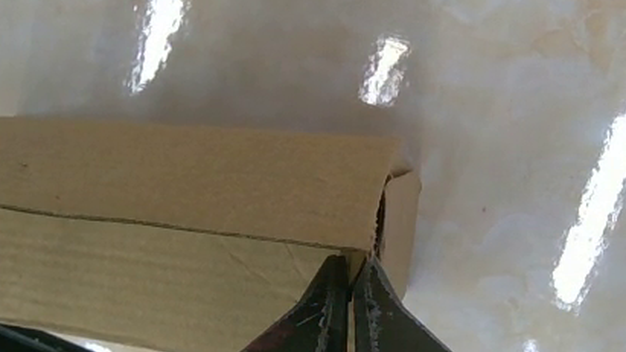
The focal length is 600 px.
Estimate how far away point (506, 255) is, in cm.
23.9
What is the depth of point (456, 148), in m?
0.235
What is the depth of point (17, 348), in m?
0.287
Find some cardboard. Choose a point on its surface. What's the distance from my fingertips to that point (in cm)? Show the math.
Where the fingertips would meet: at (352, 267), depth ≈ 14.9 cm
Cardboard: at (169, 238), depth ≈ 15.7 cm
Ahead = object depth - fingertip depth = 15.7 - 14.9 = 0.8 cm
Right of the fingertips ≈ -4.8 cm
Down from the fingertips ≈ -0.6 cm
Straight-line distance = sqrt(ahead^2 + right^2 + down^2) = sqrt(0.8^2 + (-4.8)^2 + (-0.6)^2) = 4.9 cm
